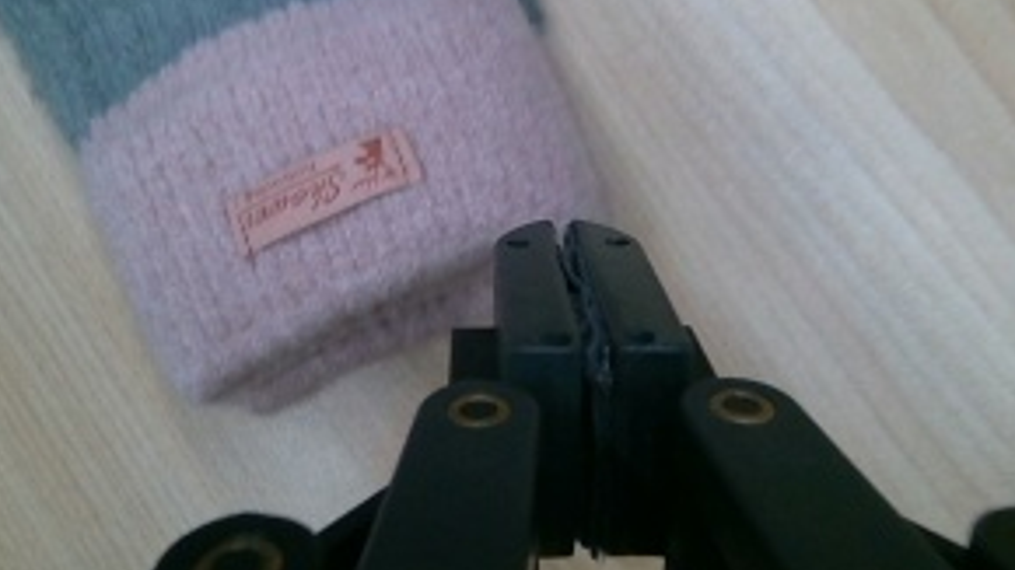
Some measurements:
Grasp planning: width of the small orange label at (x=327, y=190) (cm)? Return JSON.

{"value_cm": 1.0}

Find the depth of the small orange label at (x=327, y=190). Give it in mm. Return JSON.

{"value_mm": 121}

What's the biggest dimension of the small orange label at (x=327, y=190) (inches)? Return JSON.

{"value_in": 1.2}

